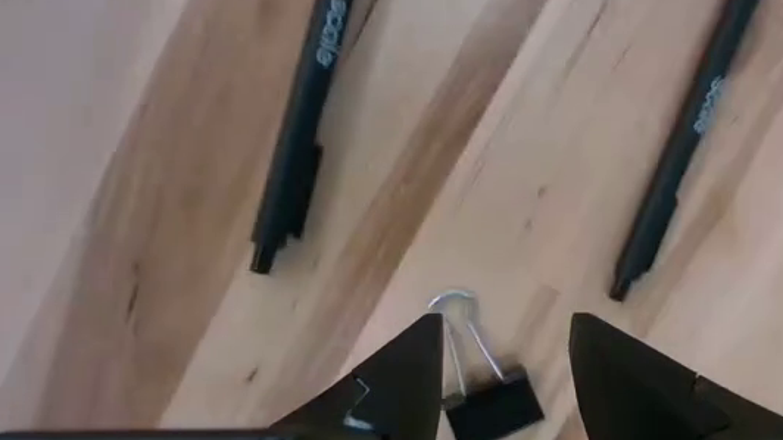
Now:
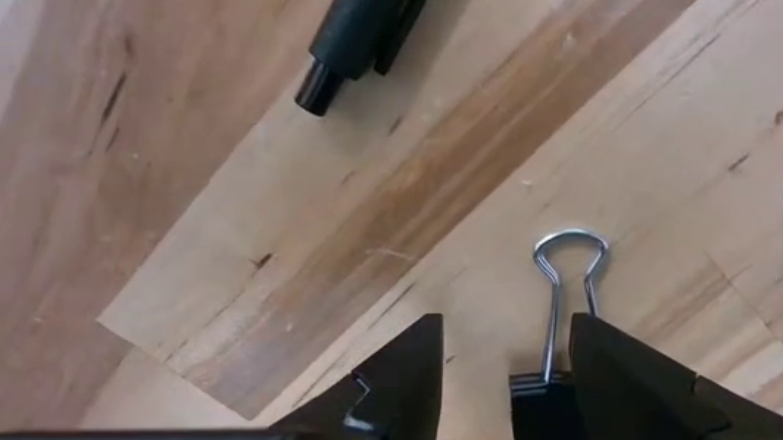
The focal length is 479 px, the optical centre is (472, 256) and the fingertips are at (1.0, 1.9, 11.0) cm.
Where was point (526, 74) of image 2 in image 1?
[383, 212]
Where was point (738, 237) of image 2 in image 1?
[549, 265]
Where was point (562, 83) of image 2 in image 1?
[406, 211]
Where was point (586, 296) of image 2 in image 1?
[471, 335]
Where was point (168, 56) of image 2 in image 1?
[163, 267]
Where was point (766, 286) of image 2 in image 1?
[580, 288]
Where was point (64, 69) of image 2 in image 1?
[98, 293]
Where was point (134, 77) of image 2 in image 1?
[143, 285]
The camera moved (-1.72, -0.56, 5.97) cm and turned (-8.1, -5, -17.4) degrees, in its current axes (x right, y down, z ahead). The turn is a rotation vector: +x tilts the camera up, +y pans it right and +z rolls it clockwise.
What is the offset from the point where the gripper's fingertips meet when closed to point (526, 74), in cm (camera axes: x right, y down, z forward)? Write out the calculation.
In image 1: (383, 212)
Lens distortion: small
With the camera's turn undone = (383, 212) rotated by (8.1, 5, 17.4) degrees = (451, 125)
Shift in x = 451 - 526 = -75 px
Pixels from centre = 451 - 472 = -21 px
Depth = (focal length * move right - pixels from centre * move ahead) / shift = (479 * (-1.72) - (-21) * 5.97) / (-75) = (-823.88 - (-125.37)) / (-75) = -698.51 / (-75) = 9.3 cm
Right of the camera = (x - centre x) * depth / focal length = (526 - 472) * 9.3 / 479 = 1.0 cm
Down from the camera = (y - centre y) * depth / focal length = (74 - 256) * 9.3 / 479 = -3.5 cm
From the fingertips = (right, down, depth) - fingertips = (1.0, -3.5, 9.3) - (1.0, 1.9, 11.0) = (0.0, -5.4, -1.7) cm
Between the fingers? no
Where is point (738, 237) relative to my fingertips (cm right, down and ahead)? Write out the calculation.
In image 1: (549, 265)
Lens distortion: small
With the camera's turn undone = (549, 265) rotated by (8.1, 5, 17.4) degrees = (596, 227)
Shift in x = 596 - 738 = -142 px
Pixels from centre = 596 - 472 = 124 px
Depth = (focal length * move right - pixels from centre * move ahead) / shift = (479 * (-1.72) - 124 * 5.97) / (-142) = (-823.88 - 740.28) / (-142) = -1564.16 / (-142) = 11.0 cm
Right of the camera = (x - centre x) * depth / focal length = (738 - 472) * 11.0 / 479 = 6.1 cm
Down from the camera = (y - centre y) * depth / focal length = (237 - 256) * 11.0 / 479 = -0.4 cm
From the fingertips = (right, down, depth) - fingertips = (6.1, -0.4, 11.0) - (1.0, 1.9, 11.0) = (5.1, -2.3, 0.0) cm
Between the fingers? no
